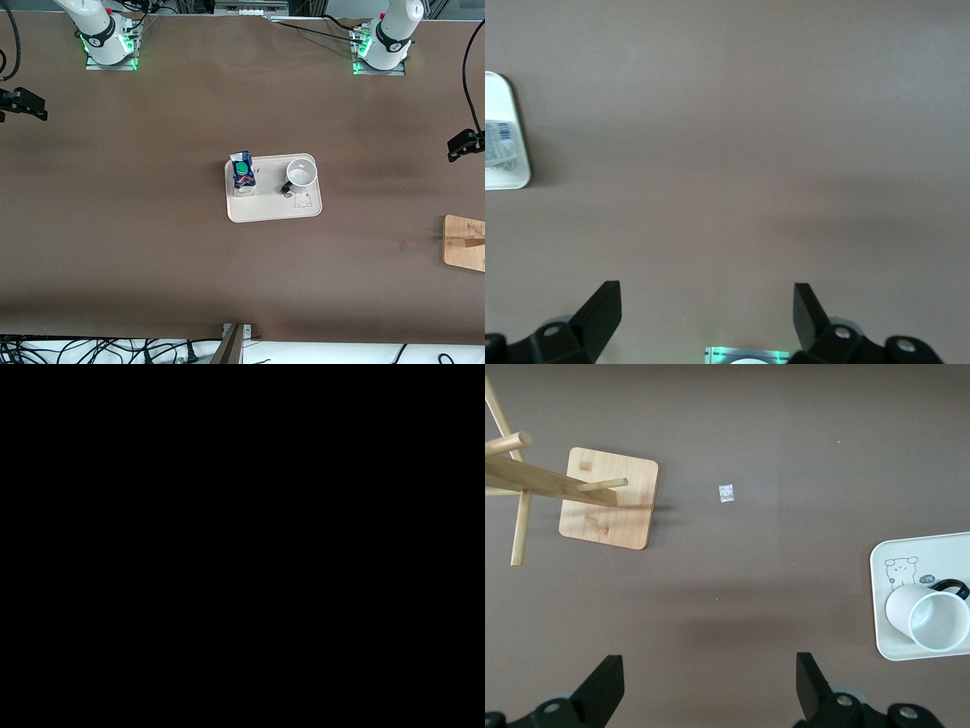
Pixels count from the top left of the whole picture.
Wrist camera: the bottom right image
the cup @ (x=928, y=620) camera range: 526 millimetres
the small shiny scrap @ (x=727, y=492) depth estimate: 522 millimetres
depth reading for point (x=800, y=656): 140 millimetres
estimated 3D distance, point (x=579, y=554) to the cup @ (x=928, y=620): 646 millimetres
point (x=579, y=554) distance from lens: 536 millimetres
the small shiny scrap @ (x=727, y=492) → point (x=526, y=578) length: 406 millimetres
nearer item, point (x=909, y=610) vs point (x=639, y=517): point (x=909, y=610)
point (x=764, y=512) depth (from camera): 523 millimetres
